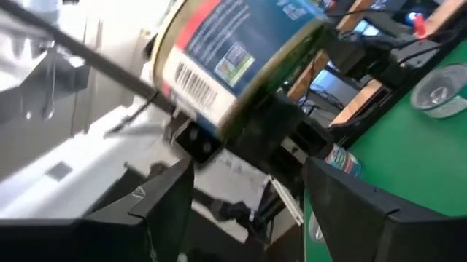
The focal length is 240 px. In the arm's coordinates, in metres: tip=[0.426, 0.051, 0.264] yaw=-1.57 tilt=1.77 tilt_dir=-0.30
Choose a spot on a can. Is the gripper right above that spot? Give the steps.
Can: pixel (233, 50)
Where the gripper would land: (255, 169)
Gap right in the image ≈ 0.035 m, after correcting for the viewing angle (in raw pixels, the point is left of the landing spot)
Gap up in the image ≈ -0.018 m, after correcting for the viewing angle (in raw pixels, the point is above the landing spot)
Image right, in the arm's axes = (cos(yaw), sin(yaw)) = (cos(-1.57), sin(-1.57)) = (0.001, -1.000)
Image up, in the arm's axes = (-sin(yaw), cos(yaw)) = (1.000, 0.001)
Move = gap right × image right + gap up × image up = 0.035 × (0.001, -1.000) + (-0.018) × (1.000, 0.001) = (-0.018, -0.035) m
Target = tip + move = (0.426, 0.051) + (-0.018, -0.035) = (0.408, 0.016) m
Distance to move = √((-0.018)² + (-0.035)²) = 0.039 m
Lined up (within 0.02 m)? 0.039 ≥ 0.02, so no
